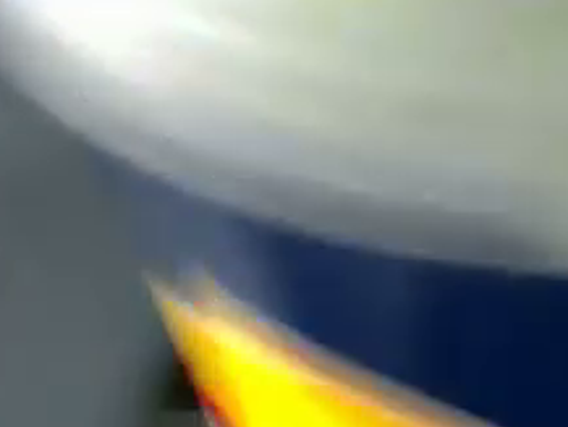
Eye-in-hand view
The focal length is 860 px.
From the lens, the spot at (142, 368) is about 0.261 m away.
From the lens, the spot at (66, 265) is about 0.288 m away.
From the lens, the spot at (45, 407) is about 0.256 m away.
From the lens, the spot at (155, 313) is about 0.273 m away.
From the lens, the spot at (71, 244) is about 0.293 m away.
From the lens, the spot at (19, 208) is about 0.305 m away.
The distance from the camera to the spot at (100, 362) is 0.264 m.
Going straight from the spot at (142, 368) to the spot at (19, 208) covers 0.081 m.
